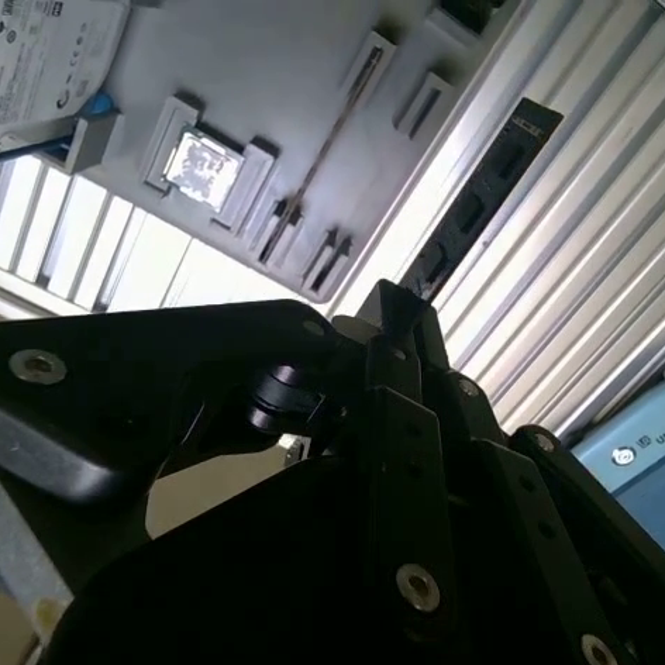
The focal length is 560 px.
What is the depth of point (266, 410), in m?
0.104
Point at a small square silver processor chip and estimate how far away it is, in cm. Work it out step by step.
Position in the image: (203, 168)
Edges: (173, 154), (232, 183)
Span in pixels = sqrt((232 - 173)^2 + (183 - 154)^2) = 66 px
Real span ≈ 3.6 cm
Depth = focal length * real span / span in pixels = 560 * 3.6 / 66 = 30.5 cm
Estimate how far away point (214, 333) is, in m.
0.095
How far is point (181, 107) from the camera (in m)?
0.303
